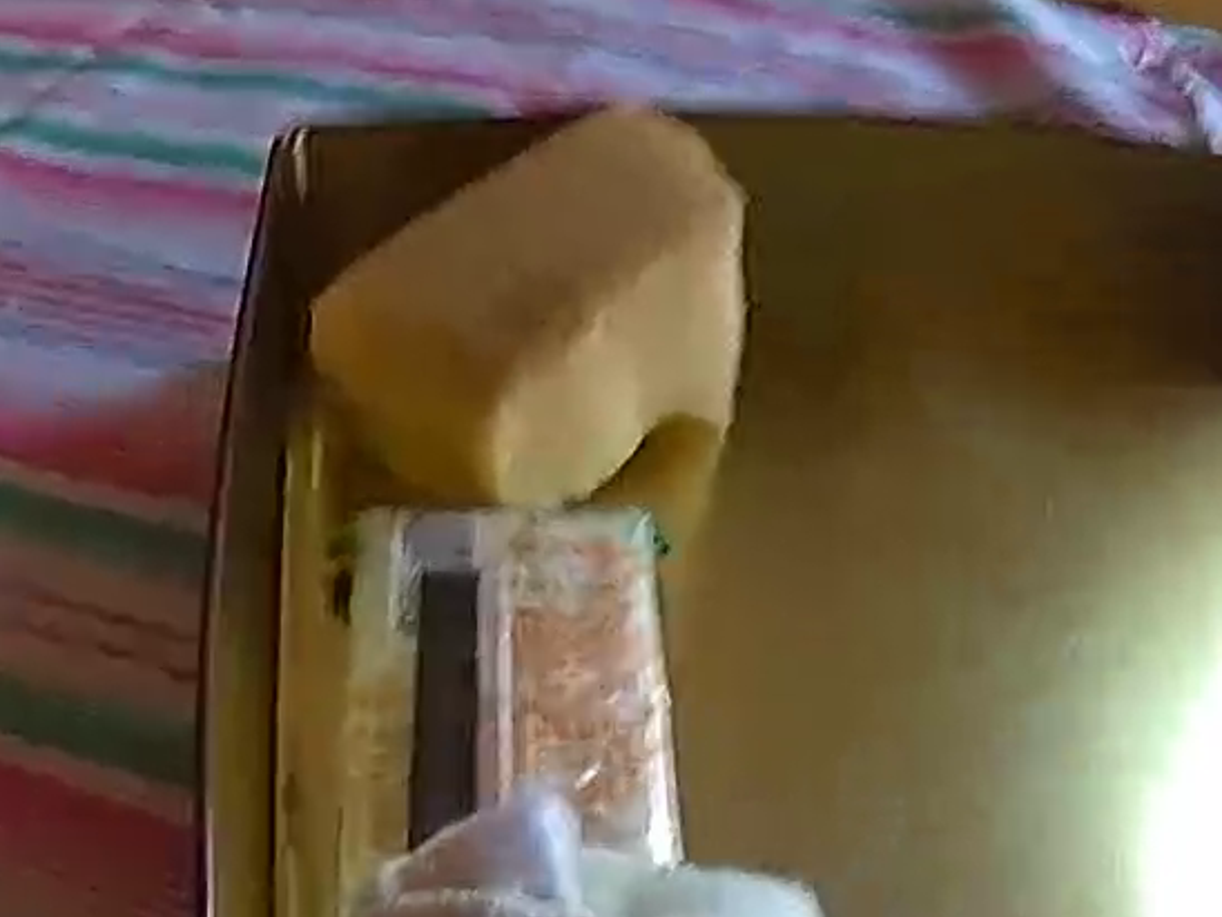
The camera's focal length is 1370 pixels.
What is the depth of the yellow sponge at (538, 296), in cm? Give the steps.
Real size ≈ 5.9 cm
Opposite edges: (468, 187), (637, 450)
Size in pixels = √((637 - 468)² + (450 - 187)²) = 313 px
Depth = focal length · real size / size in pixels = 1370 · 5.9 / 313 = 25.8 cm
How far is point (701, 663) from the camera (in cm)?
24.7
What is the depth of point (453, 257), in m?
0.241
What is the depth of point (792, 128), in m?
0.282
